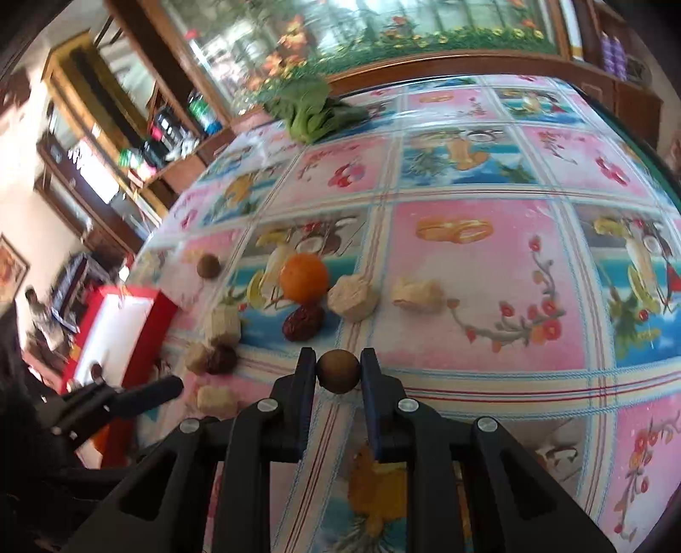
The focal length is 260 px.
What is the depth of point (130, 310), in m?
0.275
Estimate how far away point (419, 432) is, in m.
0.065
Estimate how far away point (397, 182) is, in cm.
21.3
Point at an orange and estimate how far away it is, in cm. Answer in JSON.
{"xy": [303, 277], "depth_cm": 15.7}
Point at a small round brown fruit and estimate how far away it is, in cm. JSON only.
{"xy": [336, 367], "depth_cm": 10.7}
